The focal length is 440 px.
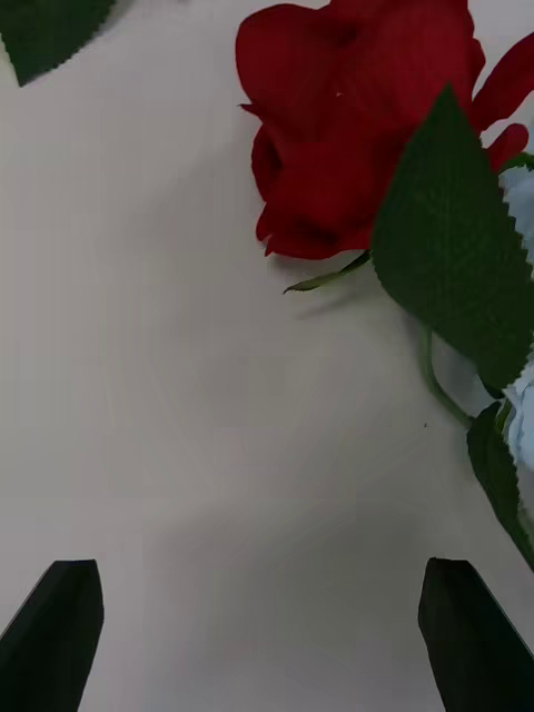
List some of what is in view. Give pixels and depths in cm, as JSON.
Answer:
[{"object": "deep-red artificial rose", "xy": [357, 135], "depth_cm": 10.9}]

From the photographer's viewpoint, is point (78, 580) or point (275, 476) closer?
point (78, 580)

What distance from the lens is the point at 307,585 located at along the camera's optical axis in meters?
0.173

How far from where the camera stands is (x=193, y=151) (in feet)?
0.519

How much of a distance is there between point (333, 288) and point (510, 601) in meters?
0.154

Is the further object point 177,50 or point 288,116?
point 177,50

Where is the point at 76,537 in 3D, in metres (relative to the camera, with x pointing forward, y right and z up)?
(0.159, -0.069, -0.067)

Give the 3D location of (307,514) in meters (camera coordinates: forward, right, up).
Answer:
(0.171, 0.017, -0.062)

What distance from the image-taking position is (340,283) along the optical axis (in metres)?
0.168

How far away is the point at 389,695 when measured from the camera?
7.08 inches

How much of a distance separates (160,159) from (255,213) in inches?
1.53

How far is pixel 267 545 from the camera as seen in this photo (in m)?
0.169

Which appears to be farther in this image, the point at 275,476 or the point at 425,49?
the point at 275,476

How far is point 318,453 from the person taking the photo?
0.559 feet

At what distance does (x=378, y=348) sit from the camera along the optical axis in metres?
0.171

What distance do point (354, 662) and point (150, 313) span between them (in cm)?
16.3

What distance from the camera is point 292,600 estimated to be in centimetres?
17.2

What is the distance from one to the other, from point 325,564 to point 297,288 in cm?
11.0
